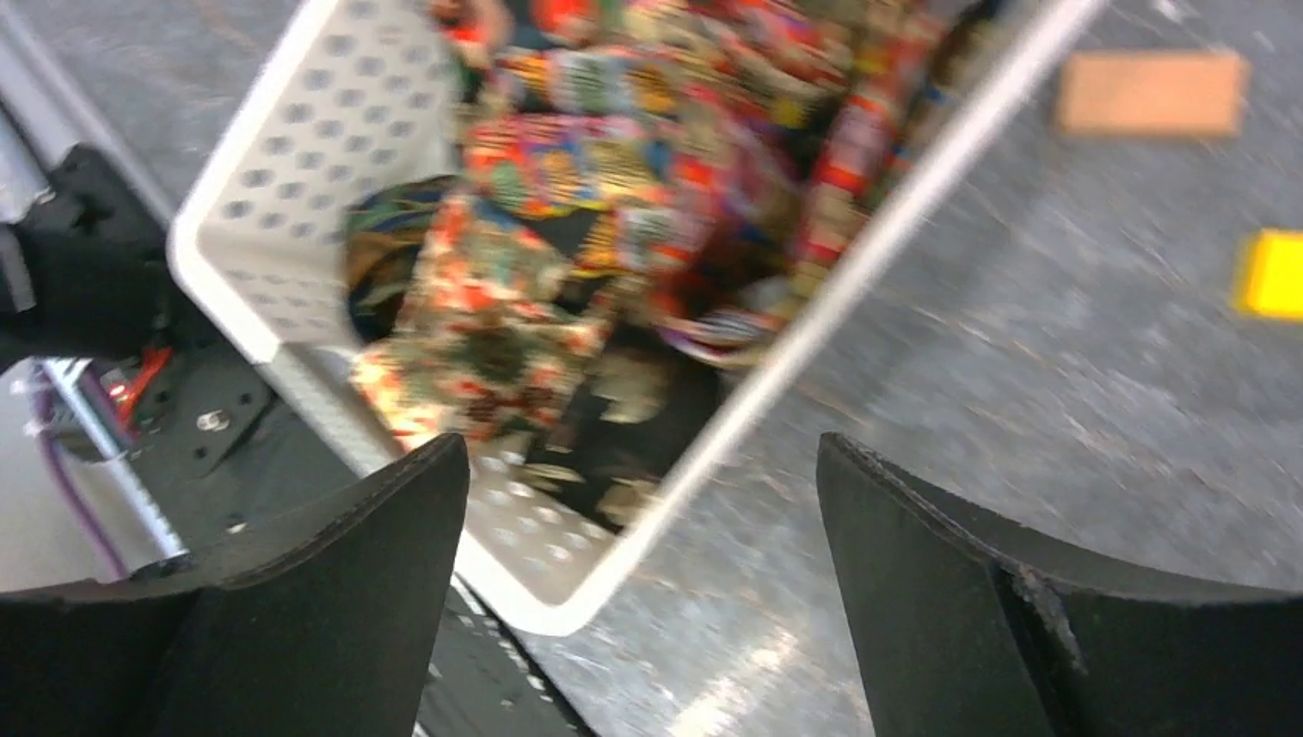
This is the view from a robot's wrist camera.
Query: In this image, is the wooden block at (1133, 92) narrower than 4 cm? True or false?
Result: True.
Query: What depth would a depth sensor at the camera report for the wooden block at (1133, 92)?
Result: Approx. 22.0 cm.
